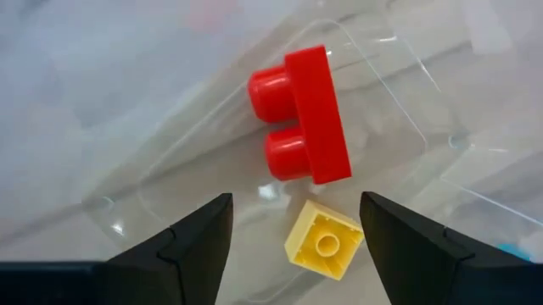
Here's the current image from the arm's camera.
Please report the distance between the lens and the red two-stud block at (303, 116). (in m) 0.131 metres.
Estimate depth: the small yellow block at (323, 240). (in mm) 161 millimetres.
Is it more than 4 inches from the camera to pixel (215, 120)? Yes.
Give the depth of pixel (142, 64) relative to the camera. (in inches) 5.8 inches.
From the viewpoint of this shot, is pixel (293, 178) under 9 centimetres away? No.
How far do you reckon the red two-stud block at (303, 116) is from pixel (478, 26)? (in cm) 13.4 centimetres.
